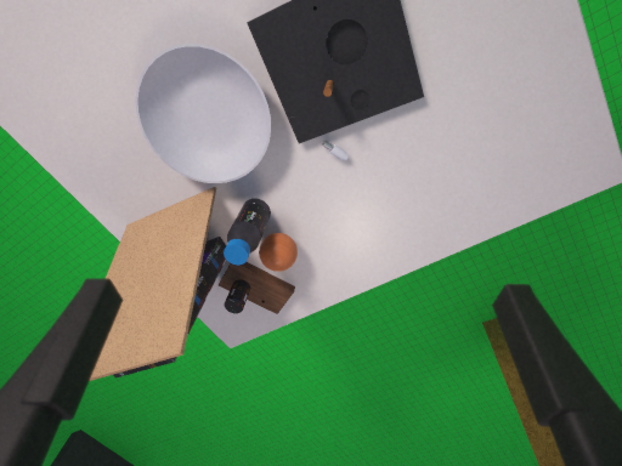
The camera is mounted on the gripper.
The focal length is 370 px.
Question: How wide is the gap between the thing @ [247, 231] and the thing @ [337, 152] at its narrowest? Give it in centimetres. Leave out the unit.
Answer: 12.0

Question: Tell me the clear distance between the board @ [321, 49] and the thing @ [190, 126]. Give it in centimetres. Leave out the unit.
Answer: 2.0

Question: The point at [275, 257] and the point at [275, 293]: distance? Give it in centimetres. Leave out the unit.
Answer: 10.9

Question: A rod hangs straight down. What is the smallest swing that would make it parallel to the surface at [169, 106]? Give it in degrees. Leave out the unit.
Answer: 60

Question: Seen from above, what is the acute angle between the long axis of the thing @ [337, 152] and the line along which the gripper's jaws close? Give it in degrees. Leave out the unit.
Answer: 31

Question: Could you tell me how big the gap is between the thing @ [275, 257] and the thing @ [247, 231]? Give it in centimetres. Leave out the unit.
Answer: 1.2

